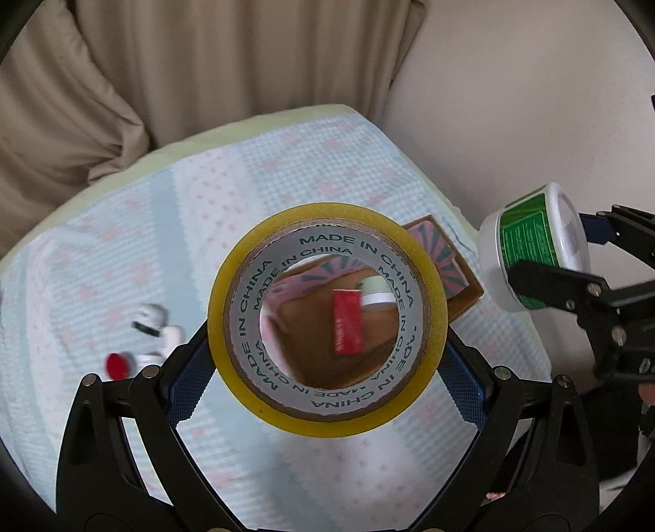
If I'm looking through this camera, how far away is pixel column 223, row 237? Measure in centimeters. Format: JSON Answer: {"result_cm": 45.6}
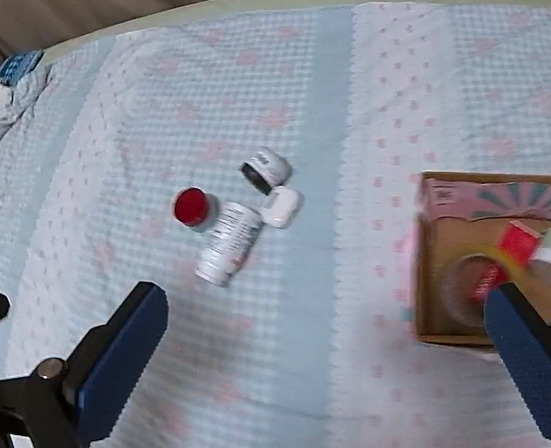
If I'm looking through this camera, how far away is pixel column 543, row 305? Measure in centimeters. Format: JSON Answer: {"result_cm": 34.4}
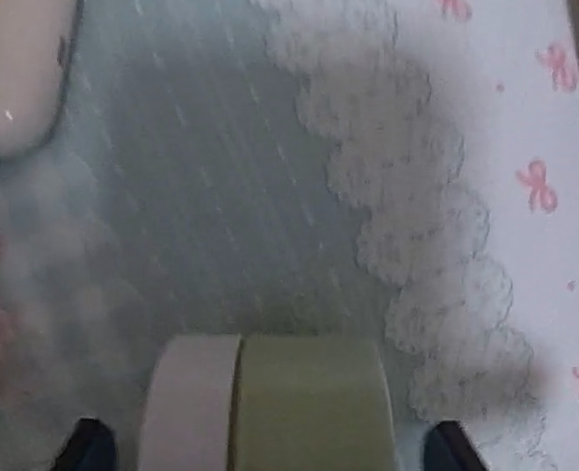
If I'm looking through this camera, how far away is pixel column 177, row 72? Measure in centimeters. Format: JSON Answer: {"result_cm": 13.8}
